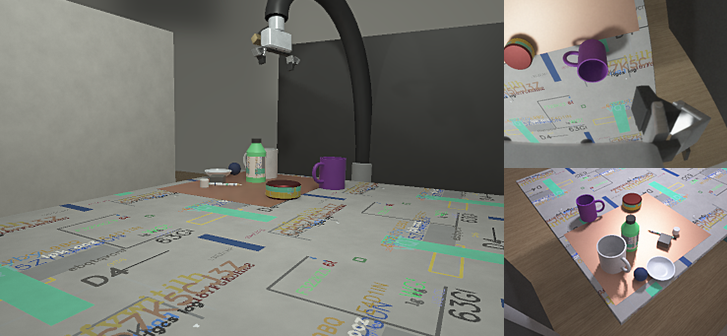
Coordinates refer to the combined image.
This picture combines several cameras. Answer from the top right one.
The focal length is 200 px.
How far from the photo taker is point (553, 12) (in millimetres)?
415

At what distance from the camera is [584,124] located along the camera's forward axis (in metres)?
0.73

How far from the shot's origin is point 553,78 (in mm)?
554

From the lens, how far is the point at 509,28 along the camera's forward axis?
0.42m

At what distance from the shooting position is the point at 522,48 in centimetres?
43.1

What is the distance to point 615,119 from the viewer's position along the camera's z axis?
0.72m

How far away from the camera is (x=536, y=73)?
53.5 cm

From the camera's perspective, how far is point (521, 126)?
2.357 feet

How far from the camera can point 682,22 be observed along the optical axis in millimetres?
1105
